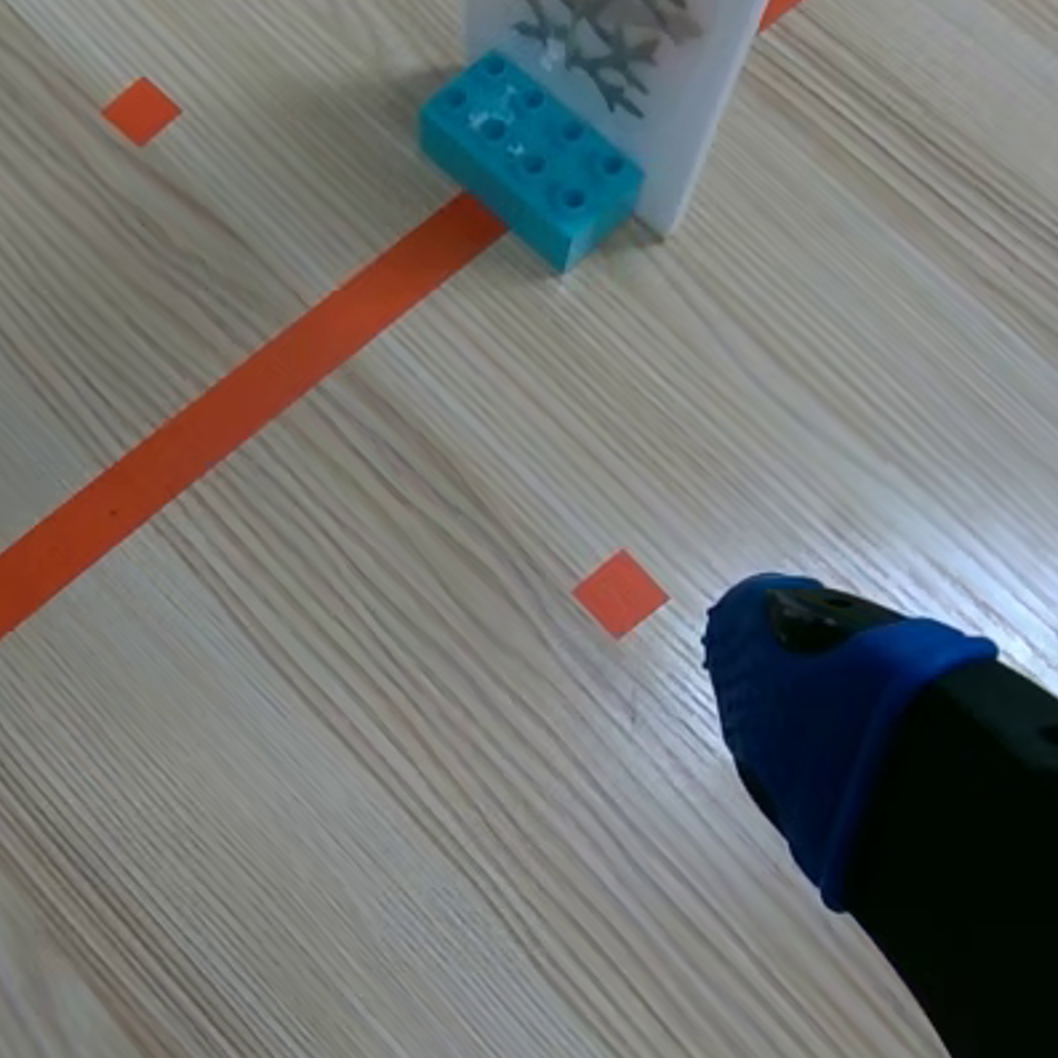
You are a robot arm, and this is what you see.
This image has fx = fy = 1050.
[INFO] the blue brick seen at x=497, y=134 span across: 4 centimetres
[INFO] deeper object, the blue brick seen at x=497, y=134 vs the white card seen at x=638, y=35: the blue brick
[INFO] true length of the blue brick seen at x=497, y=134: 7 centimetres
